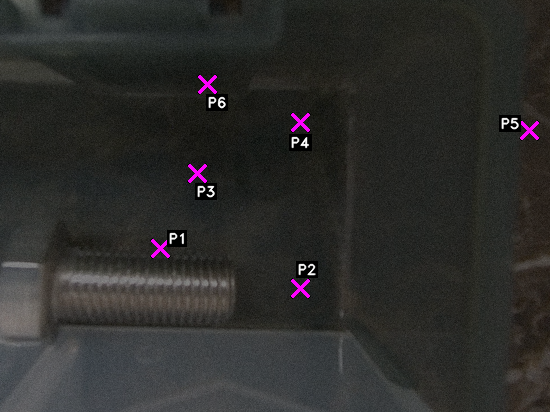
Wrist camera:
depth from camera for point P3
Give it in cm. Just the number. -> 9.8
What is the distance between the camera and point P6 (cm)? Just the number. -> 9.3
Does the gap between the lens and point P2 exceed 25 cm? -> nope
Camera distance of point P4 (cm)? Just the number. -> 10.1
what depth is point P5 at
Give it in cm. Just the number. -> 11.6
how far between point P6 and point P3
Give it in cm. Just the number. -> 2.1
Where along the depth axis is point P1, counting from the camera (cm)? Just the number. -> 9.9
